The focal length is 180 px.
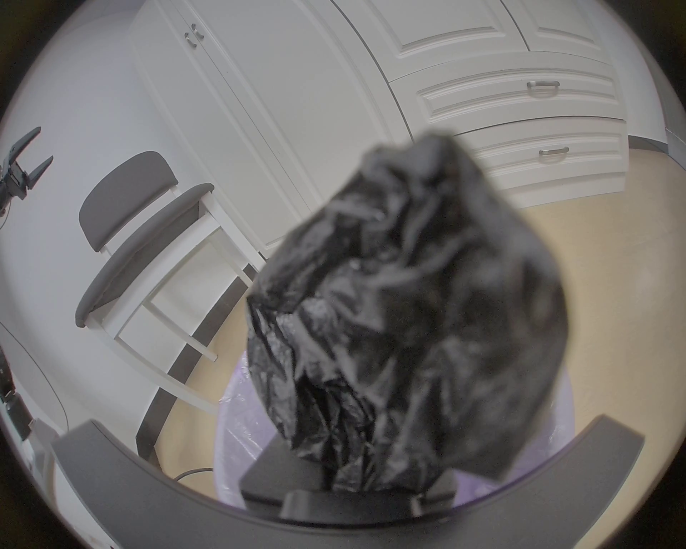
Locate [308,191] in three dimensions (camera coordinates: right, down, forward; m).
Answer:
(-0.117, -0.287, 0.594)

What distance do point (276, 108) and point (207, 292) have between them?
84.6 centimetres

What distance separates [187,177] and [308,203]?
66.3 cm

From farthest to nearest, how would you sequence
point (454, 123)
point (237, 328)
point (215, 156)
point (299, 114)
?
point (237, 328), point (215, 156), point (299, 114), point (454, 123)

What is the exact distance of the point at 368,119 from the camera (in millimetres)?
395

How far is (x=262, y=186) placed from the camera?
623 millimetres

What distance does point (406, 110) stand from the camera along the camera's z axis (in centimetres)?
35.2

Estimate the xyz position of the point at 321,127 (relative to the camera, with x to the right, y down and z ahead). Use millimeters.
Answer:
(-63, -418, 439)

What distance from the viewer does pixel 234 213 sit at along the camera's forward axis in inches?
29.62

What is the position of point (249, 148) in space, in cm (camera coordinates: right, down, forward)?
(-32.7, -44.0, 52.3)

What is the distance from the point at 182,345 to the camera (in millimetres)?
657

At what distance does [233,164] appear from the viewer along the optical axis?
576mm

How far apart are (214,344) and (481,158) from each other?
3.973 ft

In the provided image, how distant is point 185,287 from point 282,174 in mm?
692

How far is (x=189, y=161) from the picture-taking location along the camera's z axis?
595 mm

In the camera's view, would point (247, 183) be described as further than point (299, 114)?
Yes

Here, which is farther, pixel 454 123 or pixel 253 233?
pixel 253 233

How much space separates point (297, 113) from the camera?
0.42m

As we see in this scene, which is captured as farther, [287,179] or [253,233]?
[253,233]

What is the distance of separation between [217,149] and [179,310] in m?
0.72

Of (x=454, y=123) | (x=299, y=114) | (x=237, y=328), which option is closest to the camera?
(x=454, y=123)

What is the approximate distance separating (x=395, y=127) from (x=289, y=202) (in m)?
0.43

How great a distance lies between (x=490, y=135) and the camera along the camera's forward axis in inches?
12.53
